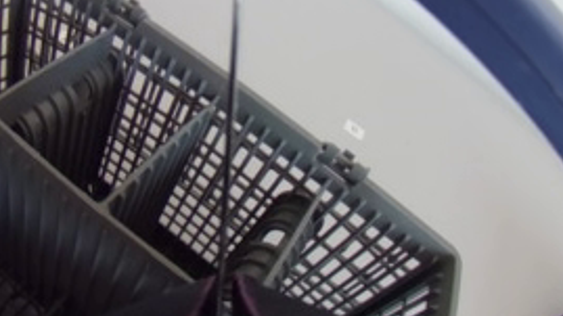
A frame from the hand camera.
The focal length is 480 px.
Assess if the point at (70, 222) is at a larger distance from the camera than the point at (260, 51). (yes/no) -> no
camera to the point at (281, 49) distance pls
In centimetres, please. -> 41.3
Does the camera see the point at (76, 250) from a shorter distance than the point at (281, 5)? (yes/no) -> yes
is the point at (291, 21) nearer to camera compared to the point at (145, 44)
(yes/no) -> no
